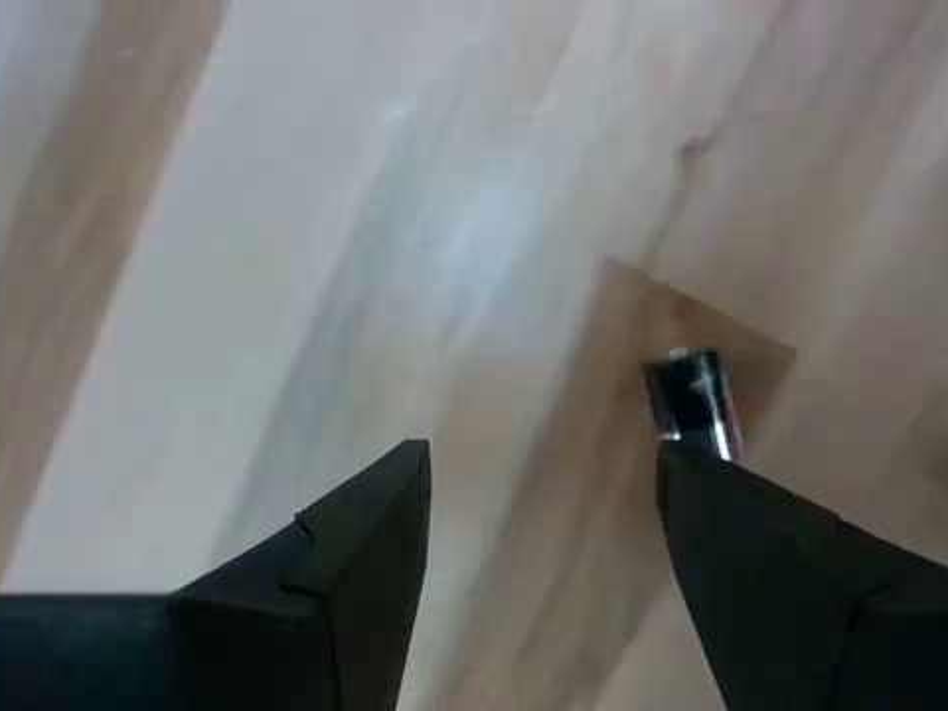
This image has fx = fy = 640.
What's the camera's distance to the battery at (694, 395)? Measure in cm. 11.5
Side of the battery at (694, 395) with respect to the end effector: left or right? right
How big a vertical shift, in the end effector's frame, aims the gripper at the battery at (694, 395)? Measure in cm. up: 1.0
